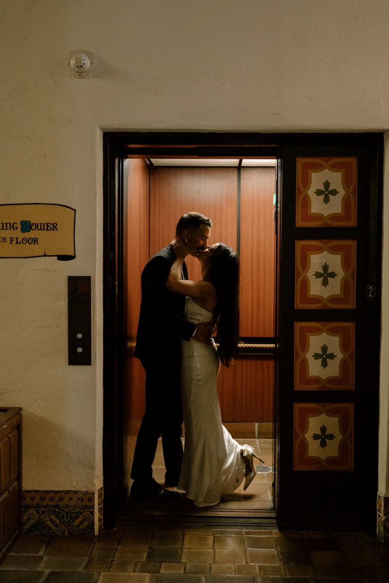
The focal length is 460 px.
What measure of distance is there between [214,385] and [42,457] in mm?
1162

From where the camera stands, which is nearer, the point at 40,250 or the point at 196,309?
the point at 40,250

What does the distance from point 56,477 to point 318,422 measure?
1592mm

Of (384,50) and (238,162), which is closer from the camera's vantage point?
(384,50)

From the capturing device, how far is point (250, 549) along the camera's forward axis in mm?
2588

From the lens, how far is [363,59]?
8.48 ft

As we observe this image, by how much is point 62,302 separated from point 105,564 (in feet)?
4.70

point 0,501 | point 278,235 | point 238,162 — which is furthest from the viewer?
point 238,162

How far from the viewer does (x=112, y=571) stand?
2.39 meters

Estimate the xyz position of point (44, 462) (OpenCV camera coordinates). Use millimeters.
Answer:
(-884, 1010, 2732)

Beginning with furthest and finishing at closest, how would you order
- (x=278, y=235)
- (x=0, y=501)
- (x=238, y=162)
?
(x=238, y=162)
(x=278, y=235)
(x=0, y=501)

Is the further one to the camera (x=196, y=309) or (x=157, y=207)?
(x=157, y=207)

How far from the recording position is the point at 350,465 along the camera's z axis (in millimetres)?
2795

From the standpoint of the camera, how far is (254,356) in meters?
4.65

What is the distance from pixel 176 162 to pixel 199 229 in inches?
64.5

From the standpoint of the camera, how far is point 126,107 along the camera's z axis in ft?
8.58

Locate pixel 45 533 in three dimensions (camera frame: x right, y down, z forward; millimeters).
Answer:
(-871, 1422, 2721)

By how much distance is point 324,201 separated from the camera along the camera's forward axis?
2.74m

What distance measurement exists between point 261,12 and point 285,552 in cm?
299

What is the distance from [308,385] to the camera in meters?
2.79

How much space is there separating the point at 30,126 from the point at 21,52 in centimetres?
42

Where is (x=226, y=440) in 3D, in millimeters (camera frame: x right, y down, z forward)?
(218, 1018, 3168)

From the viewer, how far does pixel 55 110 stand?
2.63 m
